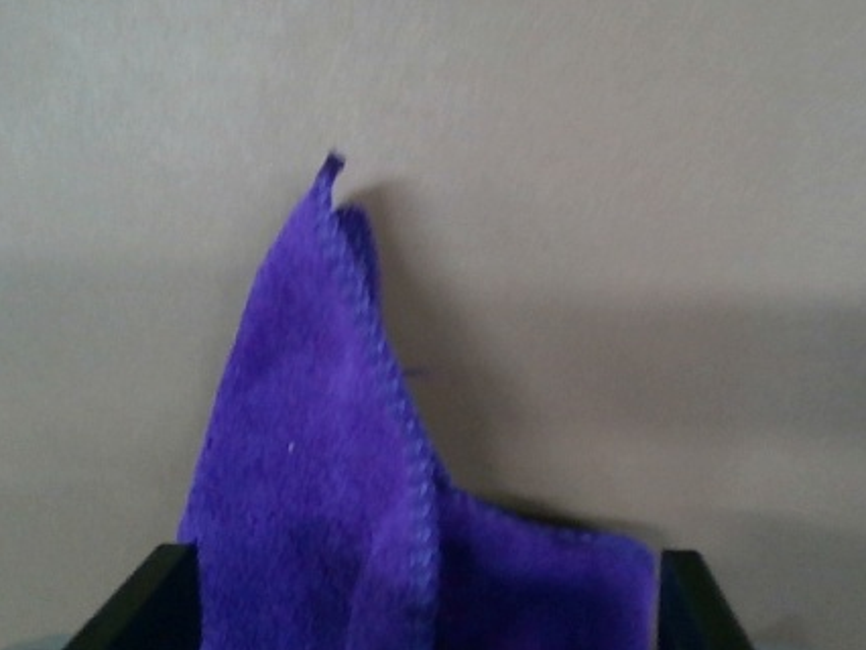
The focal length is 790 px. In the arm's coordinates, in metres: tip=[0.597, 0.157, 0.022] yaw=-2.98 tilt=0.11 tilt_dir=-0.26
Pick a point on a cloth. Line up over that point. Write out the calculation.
Cloth: pixel (395, 620)
Where the gripper would land: (437, 565)
Offset right in the picture ≈ -0.006 m
Offset up in the picture ≈ -0.003 m
Picture right, in the arm's axes = (cos(yaw), sin(yaw)) = (cos(-2.98), sin(-2.98)) = (-0.987, -0.161)
Picture up, in the arm's axes = (-sin(yaw), cos(yaw)) = (0.161, -0.987)
Move = offset right · picture right + offset up · picture up = -0.006 · (-0.987, -0.161) + (-0.003) · (0.161, -0.987) = (0.005, 0.004) m
Goal = tip + move = (0.597, 0.157) + (0.005, 0.004) = (0.602, 0.161) m
Length of the move = √(0.005² + 0.004²) = 0.006 m
Already lined up (within 0.02 m)? 0.006 < 0.02, so yes
